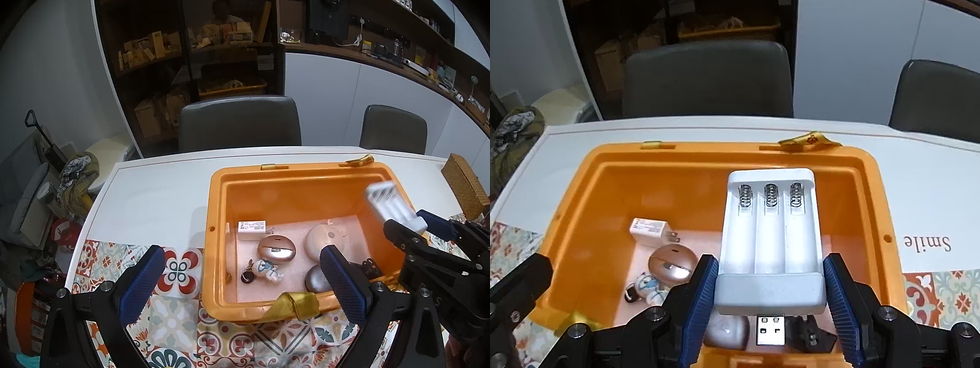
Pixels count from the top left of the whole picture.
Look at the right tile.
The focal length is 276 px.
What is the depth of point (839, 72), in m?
0.813
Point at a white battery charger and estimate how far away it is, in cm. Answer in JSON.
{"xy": [769, 237], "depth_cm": 12.8}
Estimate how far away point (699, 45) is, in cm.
50.8
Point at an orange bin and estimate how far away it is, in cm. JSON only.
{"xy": [873, 197], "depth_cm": 21.4}
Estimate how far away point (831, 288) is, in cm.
10.4
